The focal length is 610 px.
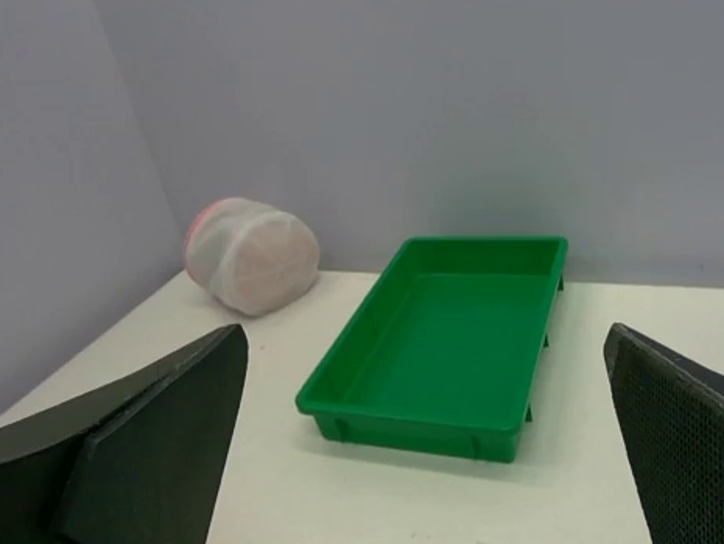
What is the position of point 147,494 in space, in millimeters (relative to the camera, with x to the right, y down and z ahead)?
(-34, 36, 103)

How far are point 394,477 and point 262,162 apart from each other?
1.972 ft

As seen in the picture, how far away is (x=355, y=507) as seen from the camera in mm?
607

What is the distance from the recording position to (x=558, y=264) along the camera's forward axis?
2.566 feet

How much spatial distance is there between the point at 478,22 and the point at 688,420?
748mm

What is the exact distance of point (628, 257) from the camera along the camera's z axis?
824mm

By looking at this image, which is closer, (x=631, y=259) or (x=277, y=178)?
(x=631, y=259)

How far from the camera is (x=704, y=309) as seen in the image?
2.377 feet

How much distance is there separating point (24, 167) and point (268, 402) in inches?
20.80

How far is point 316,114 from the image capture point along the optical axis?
3.081 feet

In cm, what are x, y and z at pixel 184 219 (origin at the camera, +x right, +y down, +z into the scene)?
(-33.3, -10.2, 119.5)

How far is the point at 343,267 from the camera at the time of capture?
1073 millimetres

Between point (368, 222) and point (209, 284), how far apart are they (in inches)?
10.40

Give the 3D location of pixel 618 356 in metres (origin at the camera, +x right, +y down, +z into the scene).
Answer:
(0.059, 0.019, 0.135)

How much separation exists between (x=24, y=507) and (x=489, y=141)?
815 mm

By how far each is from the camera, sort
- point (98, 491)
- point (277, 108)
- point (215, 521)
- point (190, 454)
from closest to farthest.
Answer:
point (98, 491) < point (190, 454) < point (215, 521) < point (277, 108)

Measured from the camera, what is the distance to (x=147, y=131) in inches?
44.23

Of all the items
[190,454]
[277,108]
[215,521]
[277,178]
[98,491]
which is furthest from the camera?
[277,178]

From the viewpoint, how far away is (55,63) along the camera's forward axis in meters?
0.98

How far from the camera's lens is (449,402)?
0.70 meters

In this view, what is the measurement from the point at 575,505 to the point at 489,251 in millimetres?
419

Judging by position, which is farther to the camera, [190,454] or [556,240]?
[556,240]

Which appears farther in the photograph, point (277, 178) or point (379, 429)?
point (277, 178)
